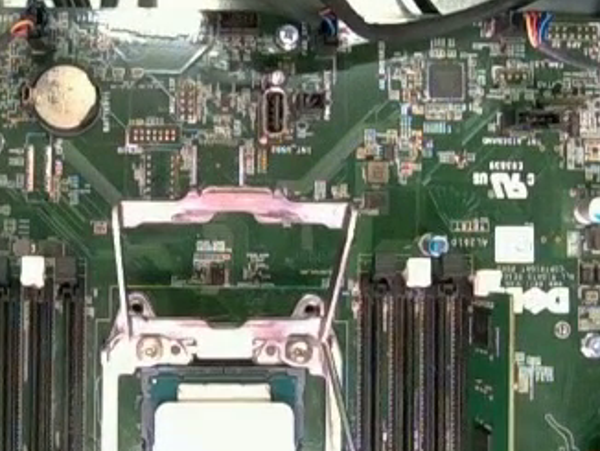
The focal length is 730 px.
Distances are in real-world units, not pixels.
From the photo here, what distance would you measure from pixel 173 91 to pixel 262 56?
0.101 ft

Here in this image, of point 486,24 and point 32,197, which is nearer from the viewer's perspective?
point 32,197

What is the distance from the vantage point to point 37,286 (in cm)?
20.9

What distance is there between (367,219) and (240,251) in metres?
0.042

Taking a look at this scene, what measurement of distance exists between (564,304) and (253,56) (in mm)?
129

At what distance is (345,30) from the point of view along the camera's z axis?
0.241m

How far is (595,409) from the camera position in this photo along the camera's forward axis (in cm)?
25.0

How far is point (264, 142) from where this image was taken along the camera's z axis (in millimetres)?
235

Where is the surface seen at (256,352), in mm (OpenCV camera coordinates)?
(-14, 39, 228)

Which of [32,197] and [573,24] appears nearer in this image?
[32,197]

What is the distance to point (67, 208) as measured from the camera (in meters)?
0.224

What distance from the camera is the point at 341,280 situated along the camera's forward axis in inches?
9.23

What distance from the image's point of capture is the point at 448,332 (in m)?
0.238

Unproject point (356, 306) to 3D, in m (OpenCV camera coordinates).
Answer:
(0.017, 0.026, 0.238)

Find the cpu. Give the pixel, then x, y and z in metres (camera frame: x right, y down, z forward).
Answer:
(212,444), at (-0.027, 0.067, 0.221)

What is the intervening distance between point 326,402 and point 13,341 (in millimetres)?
100

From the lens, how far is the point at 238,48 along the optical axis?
23.5cm
